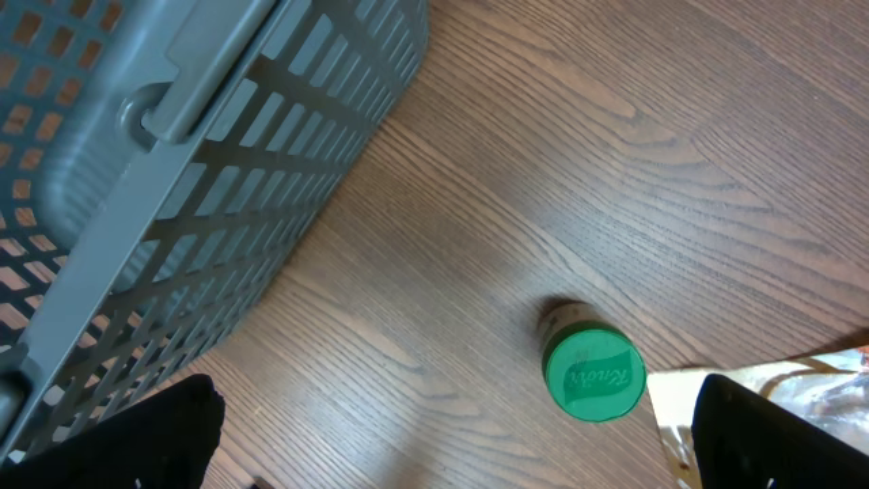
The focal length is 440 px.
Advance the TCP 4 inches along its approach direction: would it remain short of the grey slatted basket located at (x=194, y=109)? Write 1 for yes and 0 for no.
0
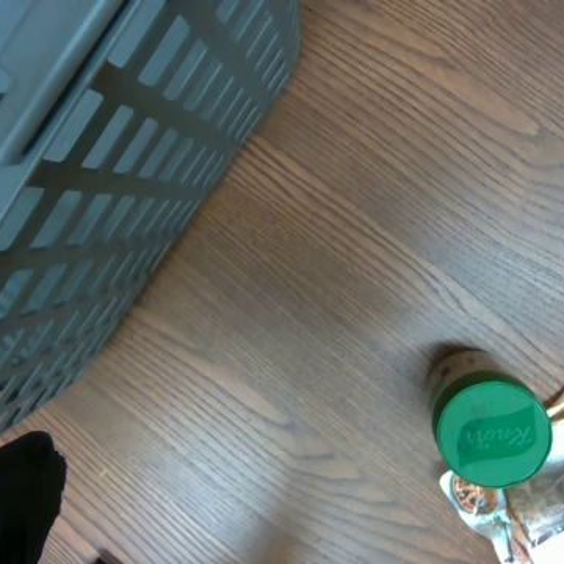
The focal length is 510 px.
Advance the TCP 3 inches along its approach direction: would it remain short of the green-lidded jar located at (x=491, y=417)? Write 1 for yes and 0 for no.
1
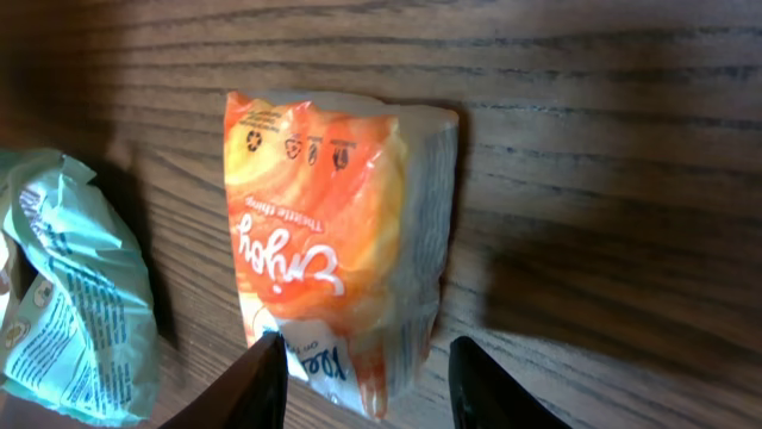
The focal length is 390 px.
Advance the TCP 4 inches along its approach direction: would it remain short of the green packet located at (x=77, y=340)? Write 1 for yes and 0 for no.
0
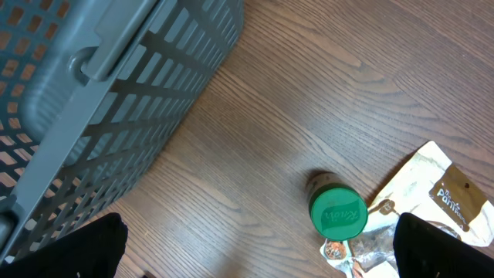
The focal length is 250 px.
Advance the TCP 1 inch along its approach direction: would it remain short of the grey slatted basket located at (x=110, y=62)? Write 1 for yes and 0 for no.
1
